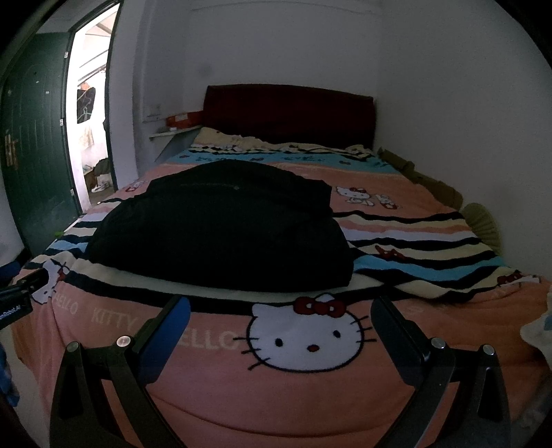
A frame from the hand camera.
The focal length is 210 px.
What distance is the blanket seen at x=294, y=396 from the camera at?
A) 7.0 inches
B) 1.5 inches
C) 3.2 inches
A
ok so pixel x=437, y=141 and pixel x=328, y=327, which one is further away from the camera in this shot
A) pixel x=437, y=141
B) pixel x=328, y=327
A
what is distance of pixel x=214, y=91 to the camera
A) 36.7 inches
B) 58.4 inches
B
Measure the blanket seen at x=294, y=396 to pixel x=123, y=308, straight line.
A) 15.5 inches
B) 22.4 inches
C) 10.7 inches
C
In this picture, how far from the camera is pixel x=123, y=308?
A) 18.9 inches
B) 36.5 inches
C) 70.3 inches
D) 9.8 inches
D
